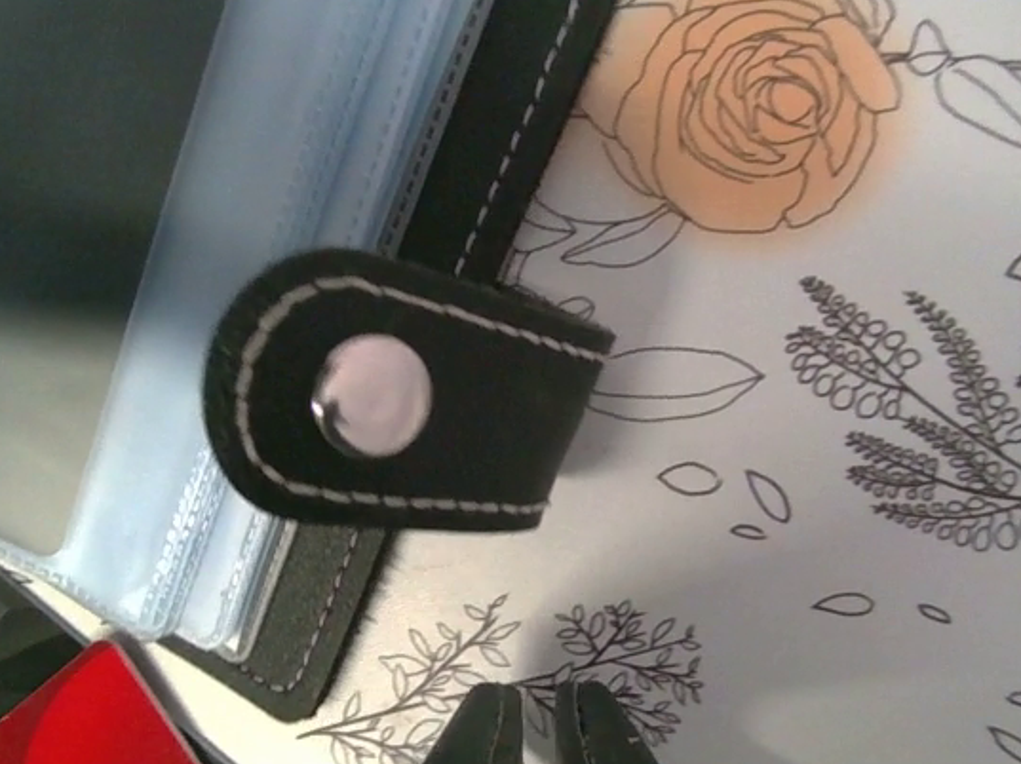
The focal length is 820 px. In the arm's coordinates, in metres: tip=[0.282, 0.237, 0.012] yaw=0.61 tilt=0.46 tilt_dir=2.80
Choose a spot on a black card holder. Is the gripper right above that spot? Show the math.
Black card holder: at (466, 255)
Where the gripper would land: (560, 710)
Offset right in the image ≈ -0.009 m
Offset up in the image ≈ 0.054 m
Image right, in the arm's axes = (cos(yaw), sin(yaw)) = (cos(0.61), sin(0.61)) = (0.820, 0.573)
Image up, in the arm's axes = (-sin(yaw), cos(yaw)) = (-0.573, 0.820)
Move = offset right × image right + offset up × image up = -0.009 × (0.820, 0.573) + 0.054 × (-0.573, 0.820) = (-0.038, 0.039) m
Goal = tip + move = (0.282, 0.237) + (-0.038, 0.039) = (0.244, 0.276) m
Distance to move = √((-0.038)² + 0.039²) = 0.054 m
Lined up (within 0.02 m)? 0.054 ≥ 0.02, so no
